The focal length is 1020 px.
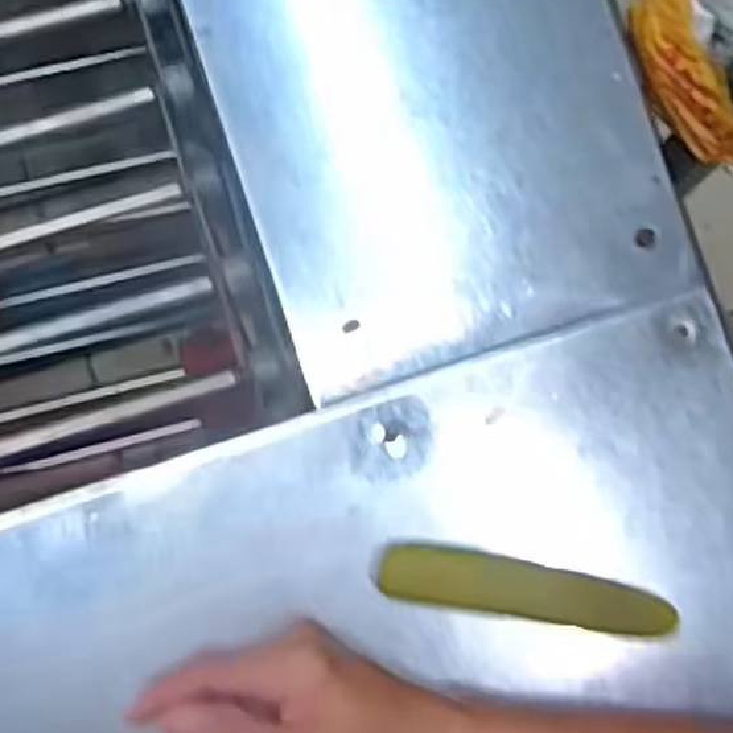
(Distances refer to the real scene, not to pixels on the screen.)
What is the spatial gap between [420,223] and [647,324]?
0.136 metres

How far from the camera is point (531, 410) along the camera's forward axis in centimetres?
54.5

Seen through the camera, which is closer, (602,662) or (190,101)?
(602,662)

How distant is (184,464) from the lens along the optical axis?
54.3 centimetres

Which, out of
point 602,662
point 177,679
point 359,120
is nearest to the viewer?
point 177,679

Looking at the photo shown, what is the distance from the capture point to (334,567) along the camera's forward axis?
0.537m

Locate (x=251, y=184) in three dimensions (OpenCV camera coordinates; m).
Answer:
(-0.061, -0.098, 0.569)

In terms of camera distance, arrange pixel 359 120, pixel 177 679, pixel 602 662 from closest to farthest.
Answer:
pixel 177 679 → pixel 602 662 → pixel 359 120

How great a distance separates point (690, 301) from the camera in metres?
0.553

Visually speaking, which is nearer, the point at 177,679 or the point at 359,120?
the point at 177,679

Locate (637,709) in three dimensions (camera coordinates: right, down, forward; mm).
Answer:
(139, 176, 506)

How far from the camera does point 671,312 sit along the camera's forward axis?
1.811ft

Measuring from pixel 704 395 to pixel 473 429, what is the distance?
129 millimetres

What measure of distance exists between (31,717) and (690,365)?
1.308 feet

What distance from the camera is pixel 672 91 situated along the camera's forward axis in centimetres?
58.5

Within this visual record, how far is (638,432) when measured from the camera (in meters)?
0.543

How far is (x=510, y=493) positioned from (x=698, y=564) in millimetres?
108

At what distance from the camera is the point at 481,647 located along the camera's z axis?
530mm

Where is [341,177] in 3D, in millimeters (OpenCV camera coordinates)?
(-13, -103, 574)

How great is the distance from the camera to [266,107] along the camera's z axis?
1.886ft

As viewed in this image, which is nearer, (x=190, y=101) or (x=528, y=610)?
(x=528, y=610)

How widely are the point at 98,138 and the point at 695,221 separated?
0.773 m

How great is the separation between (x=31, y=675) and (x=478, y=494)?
25.3cm
